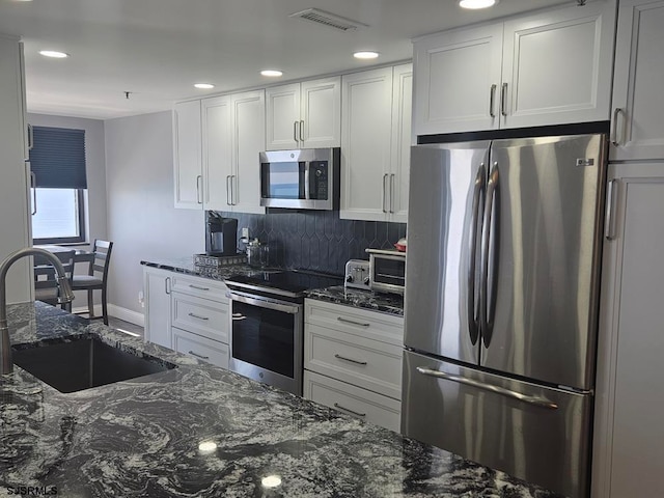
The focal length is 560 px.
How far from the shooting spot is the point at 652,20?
2.04 m

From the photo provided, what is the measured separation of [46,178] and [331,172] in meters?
4.12

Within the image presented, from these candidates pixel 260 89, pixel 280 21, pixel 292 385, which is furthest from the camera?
pixel 260 89

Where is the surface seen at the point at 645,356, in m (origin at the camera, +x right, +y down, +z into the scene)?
(1.20, 0.41, 2.13)

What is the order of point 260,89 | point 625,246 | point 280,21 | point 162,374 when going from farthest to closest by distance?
point 260,89 > point 280,21 > point 625,246 > point 162,374

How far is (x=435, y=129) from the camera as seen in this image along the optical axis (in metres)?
2.74

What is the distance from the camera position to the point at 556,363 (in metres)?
2.28

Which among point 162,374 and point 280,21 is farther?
point 280,21

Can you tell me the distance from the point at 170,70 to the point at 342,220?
5.08 feet

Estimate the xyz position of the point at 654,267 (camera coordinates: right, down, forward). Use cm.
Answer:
(121, 7, 209)

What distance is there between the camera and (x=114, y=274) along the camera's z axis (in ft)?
22.3

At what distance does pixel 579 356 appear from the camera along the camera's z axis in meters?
2.23

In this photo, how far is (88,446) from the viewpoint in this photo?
1.27 meters

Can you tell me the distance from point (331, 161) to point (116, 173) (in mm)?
3886

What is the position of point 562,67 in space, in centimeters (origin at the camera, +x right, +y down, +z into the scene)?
(94, -74, 229)

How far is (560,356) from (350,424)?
1.22 meters

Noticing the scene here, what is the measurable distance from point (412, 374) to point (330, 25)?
5.65ft

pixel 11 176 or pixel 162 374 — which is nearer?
pixel 162 374

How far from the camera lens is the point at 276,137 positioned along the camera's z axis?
4.09 m

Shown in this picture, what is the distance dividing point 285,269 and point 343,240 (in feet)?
2.09

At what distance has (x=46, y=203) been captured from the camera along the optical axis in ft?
20.9

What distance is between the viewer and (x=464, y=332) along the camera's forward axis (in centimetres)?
254

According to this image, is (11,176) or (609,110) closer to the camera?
(609,110)
